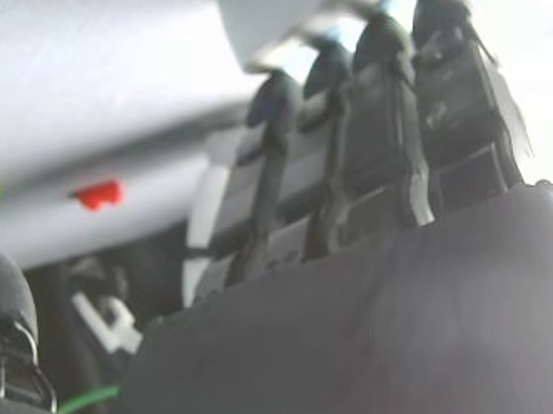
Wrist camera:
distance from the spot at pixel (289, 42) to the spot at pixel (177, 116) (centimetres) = 17
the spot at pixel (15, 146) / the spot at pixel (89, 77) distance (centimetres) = 7
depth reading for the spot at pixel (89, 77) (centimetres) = 23
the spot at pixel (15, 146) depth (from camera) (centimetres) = 28
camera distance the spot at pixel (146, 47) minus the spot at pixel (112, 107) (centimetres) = -5
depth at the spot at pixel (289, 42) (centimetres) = 18
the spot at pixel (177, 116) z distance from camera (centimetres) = 34
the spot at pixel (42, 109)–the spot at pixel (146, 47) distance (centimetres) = 6
